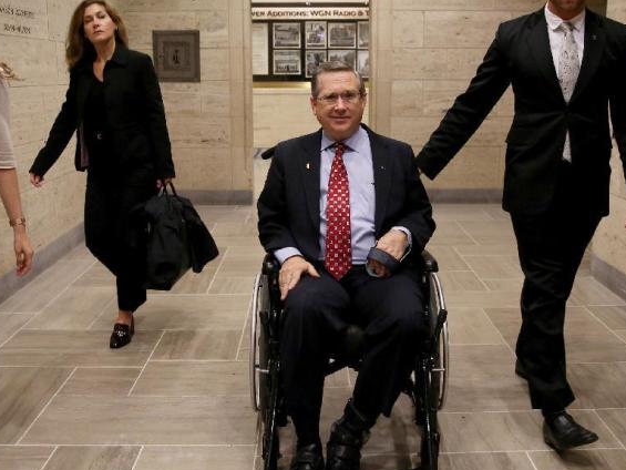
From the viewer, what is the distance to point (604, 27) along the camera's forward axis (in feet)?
8.08

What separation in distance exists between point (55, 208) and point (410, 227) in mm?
3617

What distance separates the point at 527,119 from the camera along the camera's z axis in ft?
8.29

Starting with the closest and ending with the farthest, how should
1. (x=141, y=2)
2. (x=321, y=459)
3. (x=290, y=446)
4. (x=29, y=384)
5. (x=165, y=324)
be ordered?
(x=321, y=459) → (x=290, y=446) → (x=29, y=384) → (x=165, y=324) → (x=141, y=2)

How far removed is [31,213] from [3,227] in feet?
1.56

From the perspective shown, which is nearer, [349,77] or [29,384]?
[349,77]

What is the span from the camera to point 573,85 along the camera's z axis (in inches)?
96.6

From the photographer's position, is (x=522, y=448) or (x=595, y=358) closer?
(x=522, y=448)

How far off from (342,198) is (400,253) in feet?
0.90

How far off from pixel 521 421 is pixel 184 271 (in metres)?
1.56

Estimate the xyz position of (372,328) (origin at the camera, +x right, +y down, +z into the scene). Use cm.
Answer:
(18, 28, 216)

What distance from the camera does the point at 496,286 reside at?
4563mm

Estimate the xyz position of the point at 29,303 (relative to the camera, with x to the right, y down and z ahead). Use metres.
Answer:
(-1.66, 0.40, 4.27)

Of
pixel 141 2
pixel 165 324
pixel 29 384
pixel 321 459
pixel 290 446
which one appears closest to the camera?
pixel 321 459

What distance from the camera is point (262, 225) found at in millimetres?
2488

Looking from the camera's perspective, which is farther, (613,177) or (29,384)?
(613,177)

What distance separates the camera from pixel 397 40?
23.1 ft

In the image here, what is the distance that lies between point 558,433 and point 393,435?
1.91ft

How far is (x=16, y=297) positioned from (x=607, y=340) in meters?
3.34

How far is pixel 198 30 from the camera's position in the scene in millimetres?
7024

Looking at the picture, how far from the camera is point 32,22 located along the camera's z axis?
4753mm

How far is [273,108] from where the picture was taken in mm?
11954

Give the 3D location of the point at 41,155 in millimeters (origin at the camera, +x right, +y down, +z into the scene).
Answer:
(-1260, -369, 3374)
